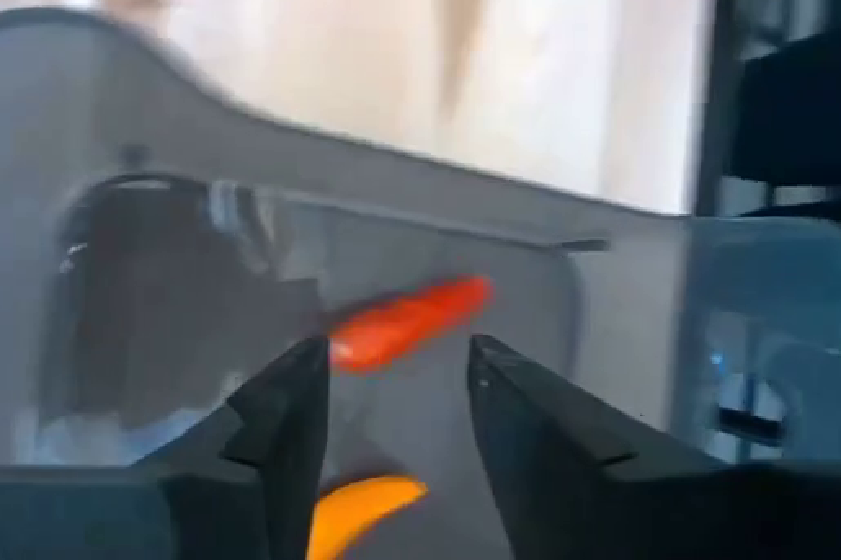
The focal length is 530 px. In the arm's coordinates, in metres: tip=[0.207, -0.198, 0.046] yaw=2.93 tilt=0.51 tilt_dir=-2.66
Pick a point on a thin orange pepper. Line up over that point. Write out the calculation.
Thin orange pepper: at (387, 330)
Where the gripper would land: (316, 328)
Gap right in the picture ≈ 0.020 m
Gap up in the picture ≈ -0.001 m
Picture right, in the arm's axes = (cos(yaw), sin(yaw)) = (cos(2.93), sin(2.93)) = (-0.978, 0.210)
Picture up, in the arm's axes = (-sin(yaw), cos(yaw)) = (-0.210, -0.978)
Move = gap right × picture right + gap up × picture up = 0.020 × (-0.978, 0.210) + (-0.001) × (-0.210, -0.978) = (-0.019, 0.005) m
Target = tip + move = (0.207, -0.198) + (-0.019, 0.005) = (0.188, -0.193) m
Length of the move = √((-0.019)² + 0.005²) = 0.01965 m
Already lined up (within 0.02 m)? 0.01965 < 0.02, so yes
